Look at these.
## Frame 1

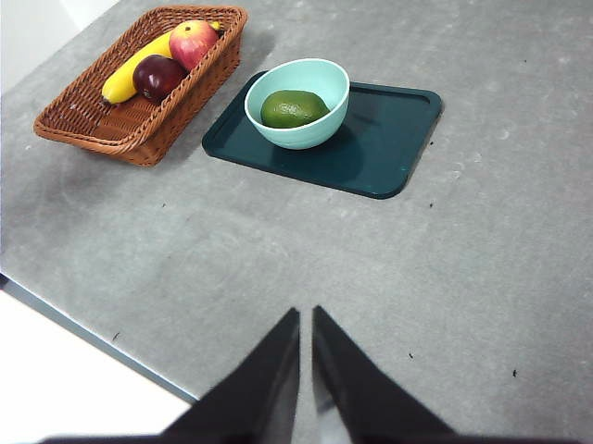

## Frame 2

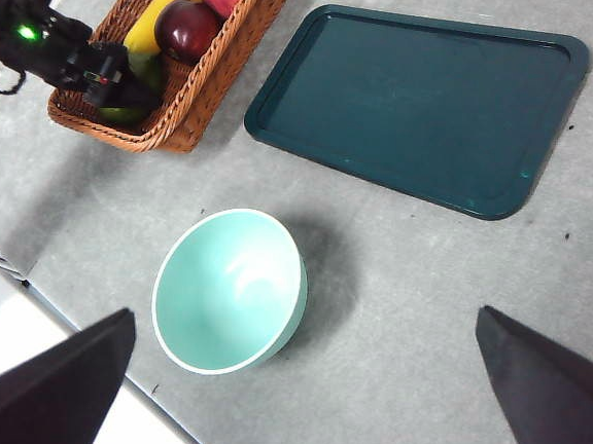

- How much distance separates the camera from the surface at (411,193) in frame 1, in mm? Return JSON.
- {"result_mm": 424}
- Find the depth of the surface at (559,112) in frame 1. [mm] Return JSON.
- {"result_mm": 442}
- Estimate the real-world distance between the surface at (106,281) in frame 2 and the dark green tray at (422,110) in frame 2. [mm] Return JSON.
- {"result_mm": 332}
